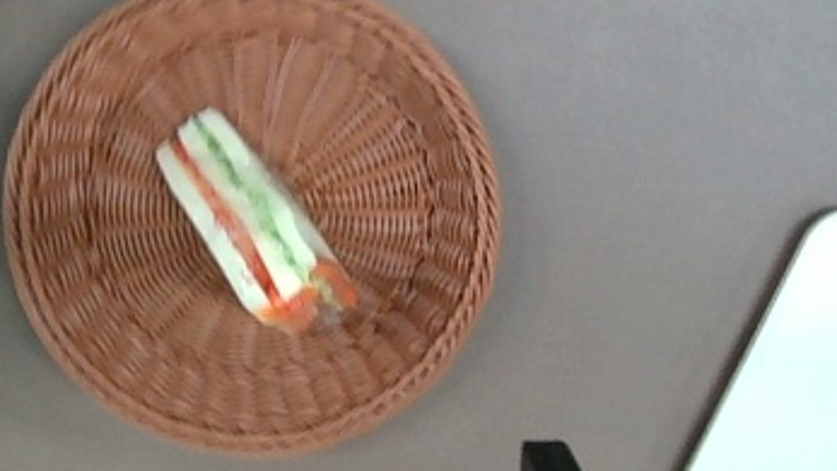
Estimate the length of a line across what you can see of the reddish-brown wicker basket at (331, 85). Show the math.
Physical size ≈ 29.0 cm
Edge pixels: (6, 212), (498, 212)
Size in pixels = 498 - 6 = 492 px
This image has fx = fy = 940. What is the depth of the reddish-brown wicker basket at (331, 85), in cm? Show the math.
Depth = focal length * physical size / size in pixels = 940 * 29.0 / 492 = 55.4 cm
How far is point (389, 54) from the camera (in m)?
0.557
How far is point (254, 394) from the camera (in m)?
0.596
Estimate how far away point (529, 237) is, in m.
0.619
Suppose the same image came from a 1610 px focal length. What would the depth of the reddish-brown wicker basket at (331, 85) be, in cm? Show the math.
Depth = focal length * physical size / size in pixels = 1610 * 29.0 / 492 = 94.9 cm
